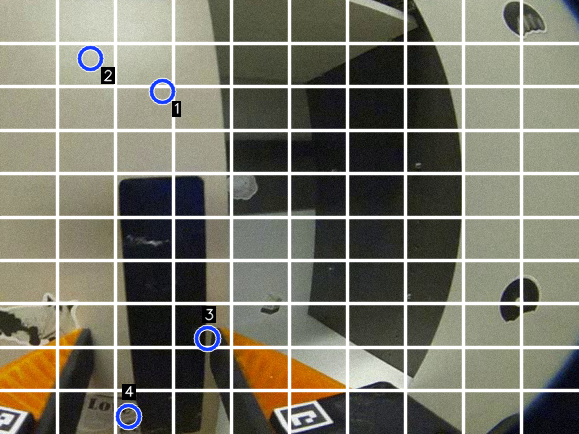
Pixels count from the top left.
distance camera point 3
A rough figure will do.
Approximately 13 centimeters.

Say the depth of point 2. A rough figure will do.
Approximately 10 centimeters.

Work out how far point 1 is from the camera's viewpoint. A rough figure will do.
Approximately 12 centimeters.

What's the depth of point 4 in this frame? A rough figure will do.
Approximately 14 centimeters.

